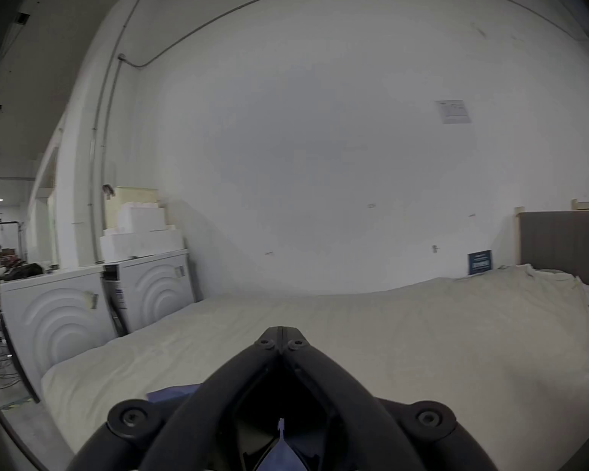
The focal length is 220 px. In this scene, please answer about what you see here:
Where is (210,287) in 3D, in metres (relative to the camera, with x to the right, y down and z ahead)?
(-0.624, 0.391, 1.499)

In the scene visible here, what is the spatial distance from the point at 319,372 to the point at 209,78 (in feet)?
6.651

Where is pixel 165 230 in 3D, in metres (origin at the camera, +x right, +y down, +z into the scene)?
(-0.875, -0.034, 1.287)

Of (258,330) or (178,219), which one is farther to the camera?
(178,219)

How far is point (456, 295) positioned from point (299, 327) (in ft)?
2.311

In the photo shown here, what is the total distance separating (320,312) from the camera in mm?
928

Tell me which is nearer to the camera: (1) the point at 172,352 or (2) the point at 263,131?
(1) the point at 172,352

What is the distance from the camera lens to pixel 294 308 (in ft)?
3.359

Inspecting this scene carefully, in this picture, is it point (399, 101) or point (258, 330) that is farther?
point (399, 101)

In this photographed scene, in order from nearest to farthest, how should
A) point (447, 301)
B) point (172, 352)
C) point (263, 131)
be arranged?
point (172, 352) → point (447, 301) → point (263, 131)

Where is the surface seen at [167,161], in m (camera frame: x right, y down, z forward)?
(-1.070, -0.634, 1.551)

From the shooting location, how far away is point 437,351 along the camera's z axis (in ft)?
1.501

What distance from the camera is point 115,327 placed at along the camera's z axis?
0.760m

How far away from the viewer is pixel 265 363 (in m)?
0.074

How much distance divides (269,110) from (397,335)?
1.424 meters

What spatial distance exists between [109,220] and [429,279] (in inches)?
82.84

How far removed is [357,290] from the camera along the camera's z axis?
47.08 inches

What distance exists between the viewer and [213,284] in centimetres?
148.8

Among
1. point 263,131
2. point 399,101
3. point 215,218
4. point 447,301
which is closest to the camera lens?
point 447,301

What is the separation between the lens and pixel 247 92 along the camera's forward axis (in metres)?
1.302

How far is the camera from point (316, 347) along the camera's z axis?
2.055 feet

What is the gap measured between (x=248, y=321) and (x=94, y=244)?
5.101 feet

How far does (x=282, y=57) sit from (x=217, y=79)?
0.561 m
